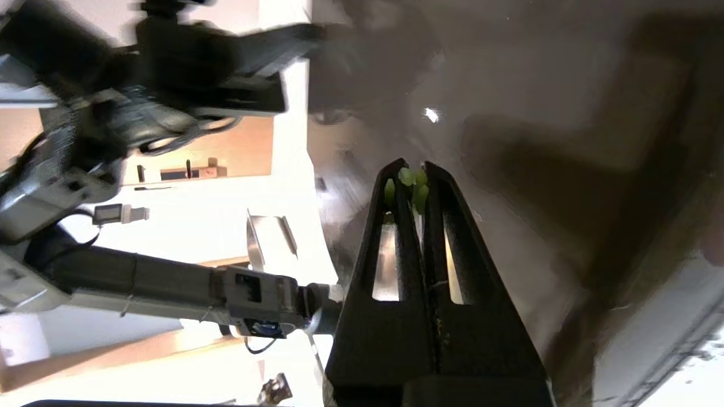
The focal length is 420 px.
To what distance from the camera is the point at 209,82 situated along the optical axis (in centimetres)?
28.3

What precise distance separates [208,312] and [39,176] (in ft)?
0.917

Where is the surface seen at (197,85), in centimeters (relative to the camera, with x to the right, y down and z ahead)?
(-11.0, -7.9, 28.1)

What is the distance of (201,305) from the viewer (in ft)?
1.886

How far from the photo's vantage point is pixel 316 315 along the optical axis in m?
0.635

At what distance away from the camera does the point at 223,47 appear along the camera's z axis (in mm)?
288

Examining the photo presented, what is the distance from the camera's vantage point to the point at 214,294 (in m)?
0.587

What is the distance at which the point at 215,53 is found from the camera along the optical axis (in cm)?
28.6

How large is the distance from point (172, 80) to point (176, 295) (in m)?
0.373

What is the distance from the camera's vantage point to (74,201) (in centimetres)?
38.8

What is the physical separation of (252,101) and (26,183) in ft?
0.783

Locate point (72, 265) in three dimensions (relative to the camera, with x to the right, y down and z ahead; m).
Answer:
(-0.338, 0.072, 0.497)

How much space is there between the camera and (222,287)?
0.595 m

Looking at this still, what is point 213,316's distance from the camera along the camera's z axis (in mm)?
580

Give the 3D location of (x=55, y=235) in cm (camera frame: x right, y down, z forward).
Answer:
(-34.5, 3.5, 47.8)

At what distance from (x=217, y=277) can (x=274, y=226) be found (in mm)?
590
